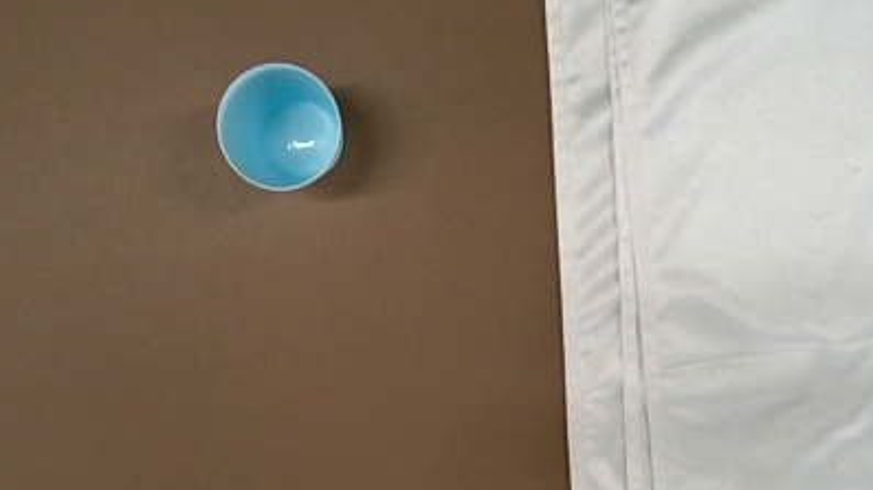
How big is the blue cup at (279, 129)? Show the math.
Real span ≈ 8.2 cm
Edges: (279, 64), (279, 190)
Apparent span = 190 - 64 = 126 px
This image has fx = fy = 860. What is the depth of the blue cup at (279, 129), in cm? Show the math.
Depth = focal length × real span / apparent span = 860 × 8.2 / 126 = 56.0 cm
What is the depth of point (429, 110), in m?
0.59
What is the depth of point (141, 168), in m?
0.60
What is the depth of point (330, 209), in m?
0.60
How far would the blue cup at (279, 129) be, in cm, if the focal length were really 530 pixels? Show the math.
Depth = focal length × real span / apparent span = 530 × 8.2 / 126 = 34.5 cm
